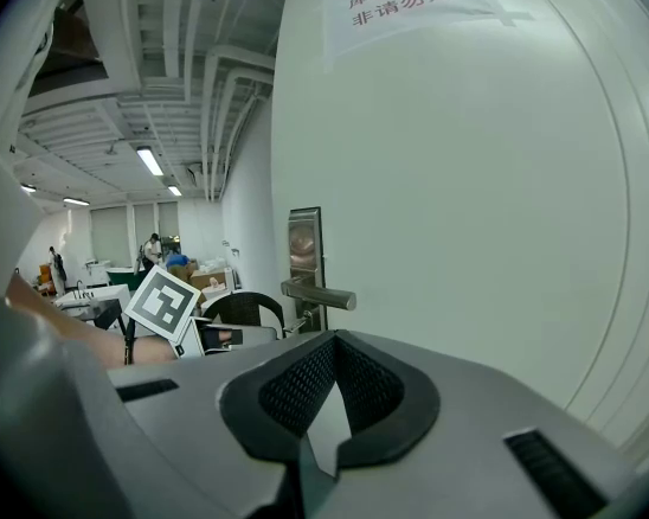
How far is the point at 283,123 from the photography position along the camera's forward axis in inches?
11.69

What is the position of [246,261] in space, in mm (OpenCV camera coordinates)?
(-1034, 34, 2293)

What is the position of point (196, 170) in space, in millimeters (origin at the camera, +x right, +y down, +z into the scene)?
(-2511, -1667, 2793)

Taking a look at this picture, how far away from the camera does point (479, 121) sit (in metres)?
0.124

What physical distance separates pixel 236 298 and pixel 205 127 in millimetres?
1734

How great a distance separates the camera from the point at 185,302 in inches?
6.69

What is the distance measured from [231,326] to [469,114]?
387 mm

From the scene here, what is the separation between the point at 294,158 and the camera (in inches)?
11.63

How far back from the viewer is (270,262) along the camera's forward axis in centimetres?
150.9

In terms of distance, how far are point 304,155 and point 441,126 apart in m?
0.216

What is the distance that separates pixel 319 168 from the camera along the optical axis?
0.267 m

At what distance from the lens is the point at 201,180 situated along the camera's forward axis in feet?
10.543

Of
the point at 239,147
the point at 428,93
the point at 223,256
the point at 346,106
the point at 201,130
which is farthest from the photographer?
the point at 223,256

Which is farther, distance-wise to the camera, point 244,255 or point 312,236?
point 244,255

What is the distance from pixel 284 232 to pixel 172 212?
5106 millimetres

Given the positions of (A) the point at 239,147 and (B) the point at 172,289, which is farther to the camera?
(A) the point at 239,147

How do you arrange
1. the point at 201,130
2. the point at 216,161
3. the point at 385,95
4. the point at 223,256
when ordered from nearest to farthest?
the point at 385,95 < the point at 201,130 < the point at 216,161 < the point at 223,256

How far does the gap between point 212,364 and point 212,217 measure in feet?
15.893

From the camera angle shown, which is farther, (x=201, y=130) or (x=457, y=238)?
(x=201, y=130)

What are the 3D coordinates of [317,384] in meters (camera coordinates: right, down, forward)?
(-0.004, 0.069, 0.089)

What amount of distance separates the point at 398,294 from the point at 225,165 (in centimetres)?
312.8

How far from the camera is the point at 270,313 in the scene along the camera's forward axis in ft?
4.294

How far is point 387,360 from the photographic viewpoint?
0.073 m
